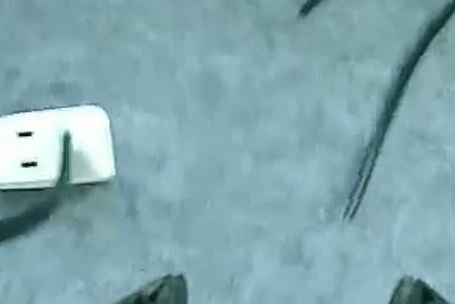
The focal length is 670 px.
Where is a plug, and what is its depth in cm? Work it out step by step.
Location: (15, 153)
Edge pixels: (34, 111), (43, 187)
Span in pixels = sqrt((43 - 34)^2 + (187 - 111)^2) = 77 px
True span: about 3.0 cm
Depth = focal length * true span / span in pixels = 670 * 3.0 / 77 = 26.1 cm
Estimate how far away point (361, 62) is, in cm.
29.0
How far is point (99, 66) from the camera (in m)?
0.285
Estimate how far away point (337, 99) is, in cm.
28.8
